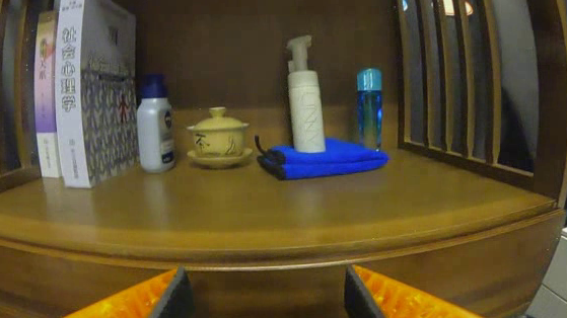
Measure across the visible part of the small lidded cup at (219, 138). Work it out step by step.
Actual span ≈ 7.5 cm
Edges: (192, 138), (247, 138)
Span in pixels = 247 − 192 = 55 px
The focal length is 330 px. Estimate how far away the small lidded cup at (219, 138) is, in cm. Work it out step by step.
Depth = focal length × actual span / span in pixels = 330 × 7.5 / 55 = 45.0 cm
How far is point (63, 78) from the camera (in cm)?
34.1
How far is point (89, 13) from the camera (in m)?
0.353
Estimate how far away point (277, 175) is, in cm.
37.2
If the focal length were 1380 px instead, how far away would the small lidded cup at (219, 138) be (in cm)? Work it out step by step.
Depth = focal length × actual span / span in pixels = 1380 × 7.5 / 55 = 188.2 cm
